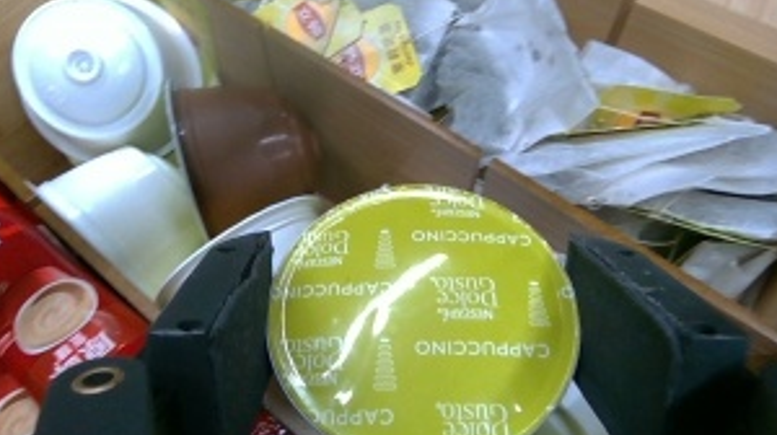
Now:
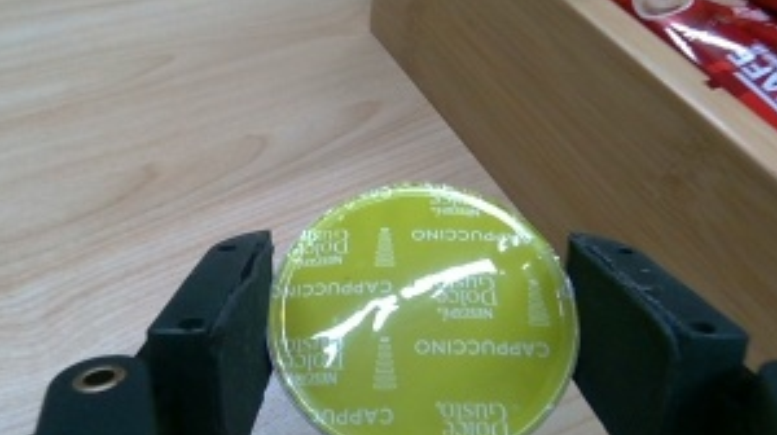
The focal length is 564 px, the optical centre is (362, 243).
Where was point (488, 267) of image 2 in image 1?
moved
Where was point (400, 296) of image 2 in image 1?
moved
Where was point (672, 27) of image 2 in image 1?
out of view
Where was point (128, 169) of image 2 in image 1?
out of view
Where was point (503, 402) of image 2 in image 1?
moved
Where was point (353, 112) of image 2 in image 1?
out of view
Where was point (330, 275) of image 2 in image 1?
moved
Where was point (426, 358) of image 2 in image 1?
moved
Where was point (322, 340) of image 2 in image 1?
moved
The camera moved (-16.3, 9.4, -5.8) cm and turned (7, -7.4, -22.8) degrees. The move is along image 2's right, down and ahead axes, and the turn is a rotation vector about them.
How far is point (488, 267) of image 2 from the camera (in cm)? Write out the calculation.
Match in image 1: it moved, so can't triangulate
Estimated depth ≈ 8.9 cm
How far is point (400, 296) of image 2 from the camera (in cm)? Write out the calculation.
Match in image 1: it moved, so can't triangulate
Estimated depth ≈ 8.6 cm
